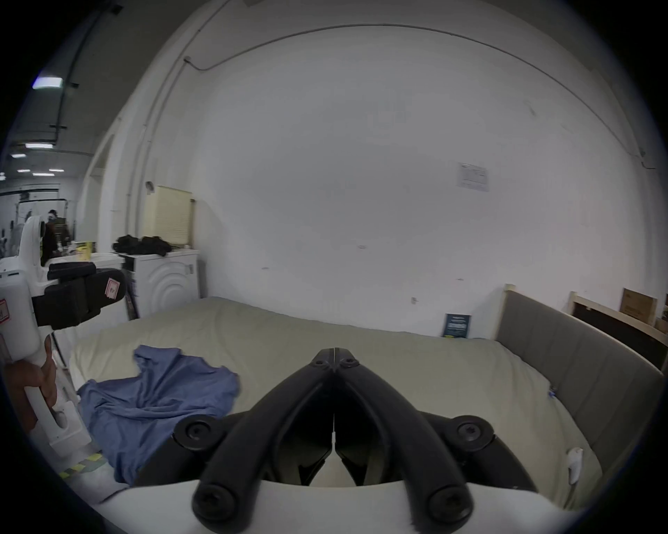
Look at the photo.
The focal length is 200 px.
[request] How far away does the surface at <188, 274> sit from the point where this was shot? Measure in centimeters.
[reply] That's 124.1 centimetres.
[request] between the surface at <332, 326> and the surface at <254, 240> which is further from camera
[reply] The surface at <254, 240>, I'd say.
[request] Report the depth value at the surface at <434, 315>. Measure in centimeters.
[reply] The camera is 108.2 centimetres from the surface at <434, 315>.
